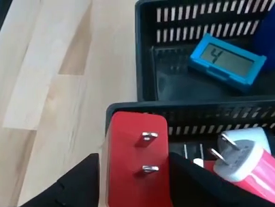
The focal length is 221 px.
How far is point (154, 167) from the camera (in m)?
0.10
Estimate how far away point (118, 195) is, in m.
0.10
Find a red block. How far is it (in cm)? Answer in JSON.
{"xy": [137, 164], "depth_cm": 10.0}
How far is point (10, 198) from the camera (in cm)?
20.6
